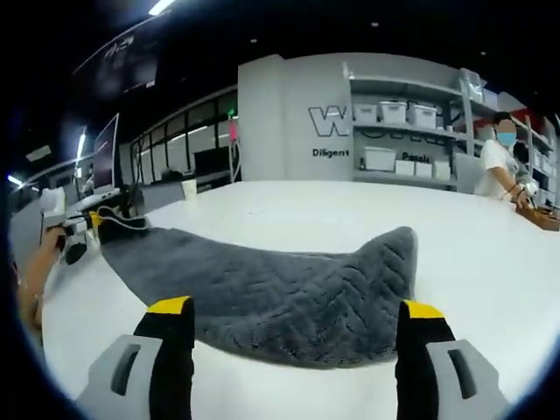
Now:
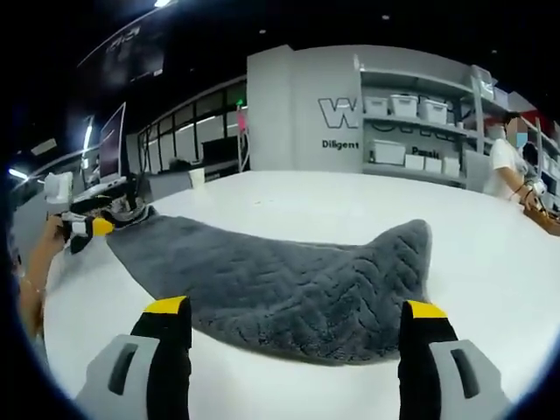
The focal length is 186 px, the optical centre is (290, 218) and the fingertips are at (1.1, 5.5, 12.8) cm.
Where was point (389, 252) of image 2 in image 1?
[376, 259]
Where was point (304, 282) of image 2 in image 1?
[294, 290]
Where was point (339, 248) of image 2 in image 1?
[328, 256]
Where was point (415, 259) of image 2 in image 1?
[401, 265]
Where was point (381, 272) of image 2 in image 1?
[367, 279]
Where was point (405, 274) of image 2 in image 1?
[391, 280]
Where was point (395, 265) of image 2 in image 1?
[381, 272]
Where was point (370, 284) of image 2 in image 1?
[357, 291]
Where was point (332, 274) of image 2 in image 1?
[320, 282]
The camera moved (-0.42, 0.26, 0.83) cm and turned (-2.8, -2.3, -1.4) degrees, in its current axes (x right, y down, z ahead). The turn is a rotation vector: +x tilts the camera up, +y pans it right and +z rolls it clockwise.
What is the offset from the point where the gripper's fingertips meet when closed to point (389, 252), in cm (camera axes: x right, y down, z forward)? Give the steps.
Match in image 1: (376, 259)
Lens distortion: too large to triangulate
Depth ≈ 15.0 cm
Right of the camera ≈ 9.1 cm
Down from the camera ≈ 3.1 cm
Offset = (right, down, depth) - fingertips = (9.1, 3.1, 15.0) - (1.1, 5.5, 12.8) = (8.0, -2.4, 2.2) cm
Is that point where the fingertips would close? no
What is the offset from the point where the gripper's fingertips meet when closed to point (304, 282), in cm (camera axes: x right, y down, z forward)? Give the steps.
Match in image 1: (294, 290)
Lens distortion: small
With the camera's turn undone = (294, 290) rotated by (2.8, 2.3, 1.4) degrees = (300, 280)
Disparity in x = 300 - 304 = -4 px, too small to triangulate
Depth ≈ 18.7 cm
Right of the camera ≈ 1.5 cm
Down from the camera ≈ 6.7 cm
Offset = (right, down, depth) - fingertips = (1.5, 6.7, 18.7) - (1.1, 5.5, 12.8) = (0.4, 1.2, 5.9) cm
Is that point where the fingertips would close? no
